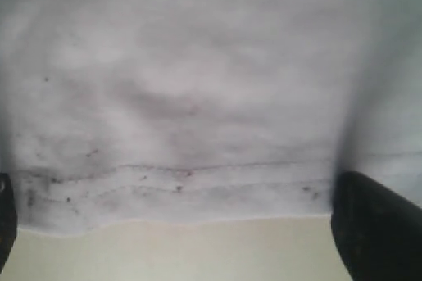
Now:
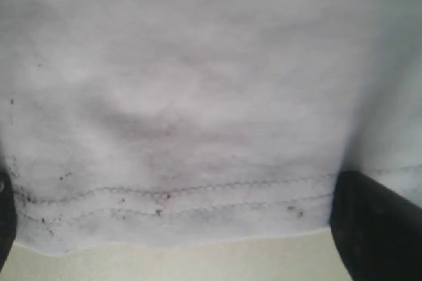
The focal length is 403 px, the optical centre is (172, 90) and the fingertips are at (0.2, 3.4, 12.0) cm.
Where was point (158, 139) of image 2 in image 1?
[182, 119]
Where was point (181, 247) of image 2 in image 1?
[199, 223]
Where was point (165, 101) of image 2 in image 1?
[187, 83]
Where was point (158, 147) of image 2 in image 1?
[181, 127]
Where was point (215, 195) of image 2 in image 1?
[234, 174]
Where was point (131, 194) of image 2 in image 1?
[153, 171]
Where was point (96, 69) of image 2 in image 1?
[127, 50]
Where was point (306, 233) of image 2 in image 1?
[319, 214]
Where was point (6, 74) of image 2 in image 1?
[42, 53]
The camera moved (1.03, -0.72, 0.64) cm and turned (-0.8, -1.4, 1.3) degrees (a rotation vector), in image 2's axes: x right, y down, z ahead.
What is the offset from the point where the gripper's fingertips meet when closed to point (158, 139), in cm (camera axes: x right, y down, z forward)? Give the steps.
Match in image 1: (182, 119)
Lens distortion: small
Without the rotation = (182, 119) rotated by (0.8, 1.4, -1.3) degrees = (192, 113)
Shift in x = 192 - 158 = 34 px
Pixels from centre = 192 - 172 = 20 px
Depth = (focal length × move right - pixels from centre × move ahead) / shift = (403 × 1.03 - 20 × 0.64) / 34 = (415.09 - 12.8) / 34 = 402.29 / 34 = 11.8 cm
Right of the camera = (x - centre x) × depth / focal length = (158 - 172) × 11.8 / 403 = -0.4 cm
Down from the camera = (y - centre y) × depth / focal length = (139 - 90) × 11.8 / 403 = 1.4 cm
Offset = (right, down, depth) - fingertips = (-0.4, 1.4, 11.8) - (0.2, 3.4, 12.0) = (-0.6, -2.0, -0.2) cm
Between the fingers? no
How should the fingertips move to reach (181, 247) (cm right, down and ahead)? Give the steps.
Match in image 1: (199, 223)
Lens distortion: small
Without the rotation = (199, 223) rotated by (0.8, 1.4, -1.3) degrees = (212, 216)
Shift in x = 212 - 181 = 31 px
Pixels from centre = 212 - 172 = 40 px
Depth = (focal length × move right - pixels from centre × move ahead) / shift = (403 × 1.03 - 40 × 0.64) / 31 = (415.09 - 25.6) / 31 = 389.49 / 31 = 12.6 cm
Right of the camera = (x - centre x) × depth / focal length = (181 - 172) × 12.6 / 403 = 0.3 cm
Down from the camera = (y - centre y) × depth / focal length = (247 - 90) × 12.6 / 403 = 4.9 cm
Offset = (right, down, depth) - fingertips = (0.3, 4.9, 12.6) - (0.2, 3.4, 12.0) = (0.1, 1.5, 0.6) cm
Between the fingers? maybe
